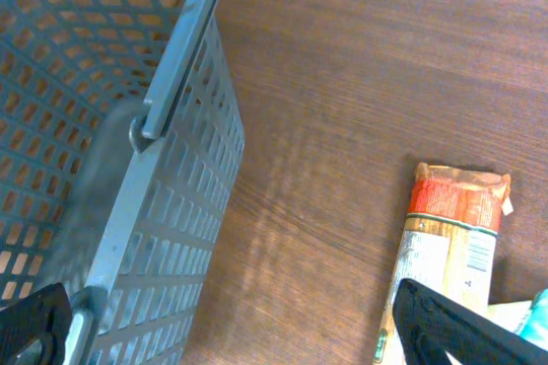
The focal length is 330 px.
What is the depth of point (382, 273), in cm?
37.6
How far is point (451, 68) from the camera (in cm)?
42.4
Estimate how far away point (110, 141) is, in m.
0.486
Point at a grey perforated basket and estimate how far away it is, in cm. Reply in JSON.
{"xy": [76, 138], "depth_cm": 45.0}
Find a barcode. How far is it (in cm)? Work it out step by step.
Location: (480, 239)
Endpoints: (477, 269), (482, 233)
Apparent size = √((482 − 477)² + (269 − 233)²) = 36 px
Real size ≈ 3.7 cm
Distance from the camera = focal length × real size / apparent size = 330 × 3.7 / 36 = 33.9 cm
